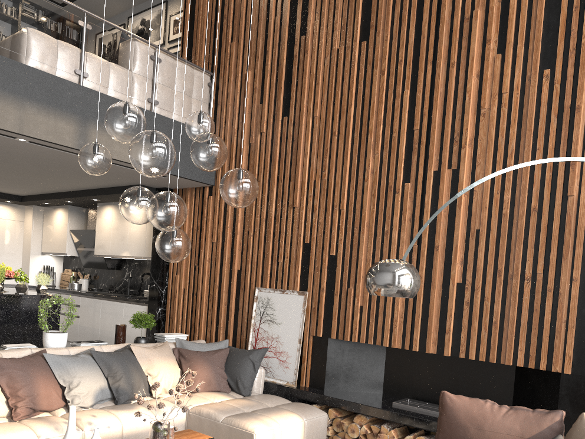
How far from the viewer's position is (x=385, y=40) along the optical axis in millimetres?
5197

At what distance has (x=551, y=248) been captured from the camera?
4005 mm

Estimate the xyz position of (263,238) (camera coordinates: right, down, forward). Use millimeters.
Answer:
(-322, 219, 5842)

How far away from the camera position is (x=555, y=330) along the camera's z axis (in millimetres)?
3877

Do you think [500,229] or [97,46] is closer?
[500,229]

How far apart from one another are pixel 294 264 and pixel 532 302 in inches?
94.5

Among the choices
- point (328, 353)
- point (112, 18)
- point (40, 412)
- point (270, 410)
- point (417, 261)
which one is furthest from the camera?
point (112, 18)

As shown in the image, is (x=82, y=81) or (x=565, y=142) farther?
(x=82, y=81)

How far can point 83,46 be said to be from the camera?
17.3 ft

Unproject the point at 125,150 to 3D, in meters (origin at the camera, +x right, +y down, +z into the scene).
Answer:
(-1.72, -0.69, 5.48)

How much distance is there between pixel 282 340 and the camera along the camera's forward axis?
17.6ft

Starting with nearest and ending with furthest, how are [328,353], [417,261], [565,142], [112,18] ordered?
[565,142]
[417,261]
[328,353]
[112,18]

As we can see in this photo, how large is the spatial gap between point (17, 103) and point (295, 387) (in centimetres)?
365

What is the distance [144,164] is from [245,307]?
3438 millimetres

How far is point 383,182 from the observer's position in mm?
4994

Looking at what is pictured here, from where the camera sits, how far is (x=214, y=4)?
6852 mm

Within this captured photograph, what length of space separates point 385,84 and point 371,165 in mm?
759

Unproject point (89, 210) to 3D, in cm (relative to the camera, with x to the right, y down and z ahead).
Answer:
(-335, -13, 864)

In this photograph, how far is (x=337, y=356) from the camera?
5.13 metres

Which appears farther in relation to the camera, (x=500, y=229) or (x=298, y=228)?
(x=298, y=228)

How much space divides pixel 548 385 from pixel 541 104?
220 cm

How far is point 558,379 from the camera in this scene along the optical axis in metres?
3.83

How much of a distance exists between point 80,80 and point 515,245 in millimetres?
4246
